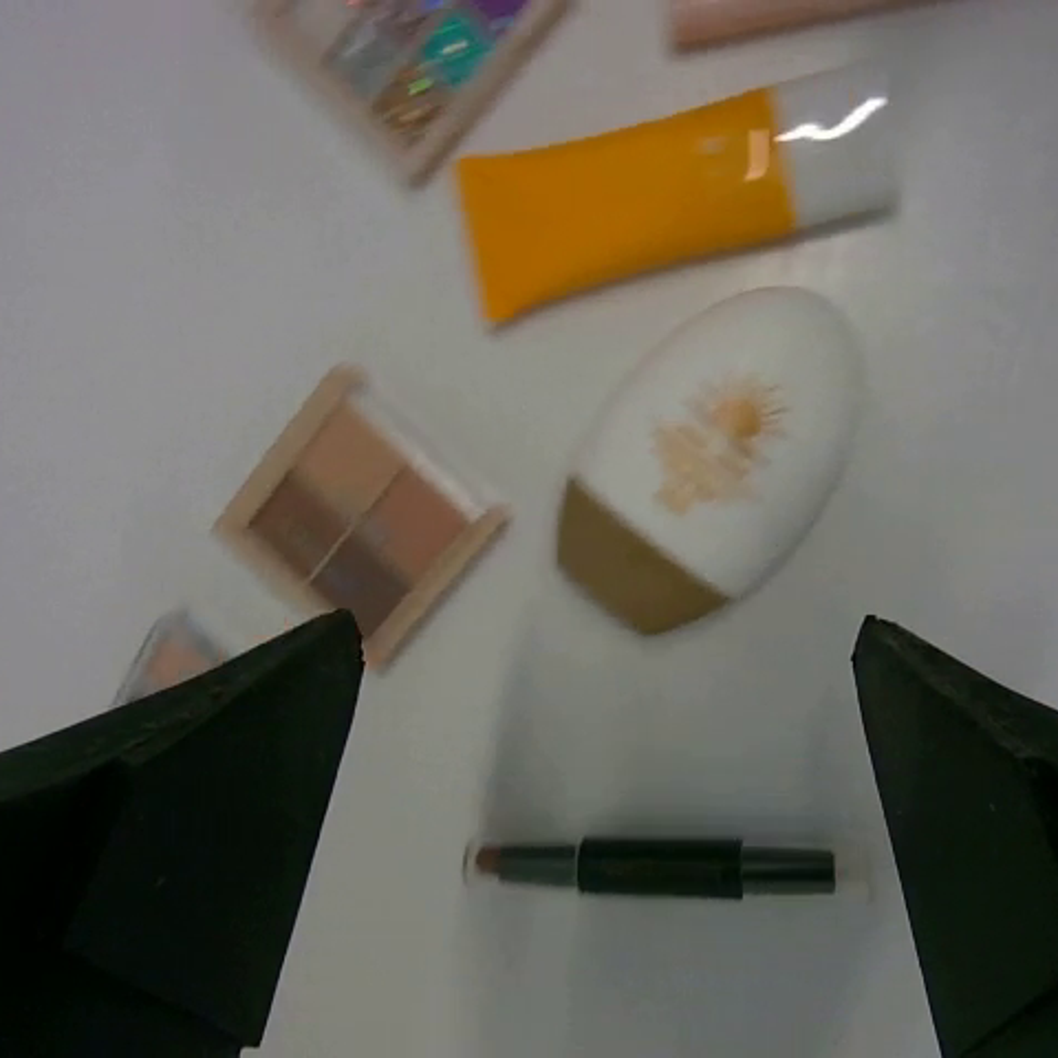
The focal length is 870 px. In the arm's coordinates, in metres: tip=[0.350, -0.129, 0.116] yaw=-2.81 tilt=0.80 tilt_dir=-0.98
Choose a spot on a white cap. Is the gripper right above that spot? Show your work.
White cap: pixel (838, 150)
Going straight down, the gripper lands at: (697, 570)
Offset right in the image ≈ 0.036 m
Offset up in the image ≈ 0.106 m
Image right, in the arm's axes = (cos(yaw), sin(yaw)) = (cos(-2.81), sin(-2.81)) = (-0.946, -0.326)
Image up, in the arm's axes = (-sin(yaw), cos(yaw)) = (0.326, -0.946)
Move = offset right · image right + offset up · image up = 0.036 · (-0.946, -0.326) + 0.106 · (0.326, -0.946) = (0.001, -0.112) m
Goal = tip + move = (0.350, -0.129) + (0.001, -0.112) = (0.351, -0.241) m
Length of the move = √(0.001² + (-0.112)²) = 0.112 m
Lined up (within 0.02 m)? 0.112 ≥ 0.02, so no
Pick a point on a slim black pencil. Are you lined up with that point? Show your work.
Slim black pencil: pixel (660, 865)
Going straight down, the gripper lands at: (697, 570)
Offset right in the image ≈ -0.014 m
Offset up in the image ≈ -0.090 m
Image right, in the arm's axes = (cos(yaw), sin(yaw)) = (cos(-2.81), sin(-2.81)) = (-0.946, -0.326)
Image up, in the arm's axes = (-sin(yaw), cos(yaw)) = (0.326, -0.946)
Move = offset right · image right + offset up · image up = -0.014 · (-0.946, -0.326) + (-0.090) · (0.326, -0.946) = (-0.016, 0.090) m
Goal = tip + move = (0.350, -0.129) + (-0.016, 0.090) = (0.334, -0.039) m
Length of the move = √((-0.016)² + 0.090²) = 0.091 m
Lined up (within 0.02 m)? 0.091 ≥ 0.02, so no
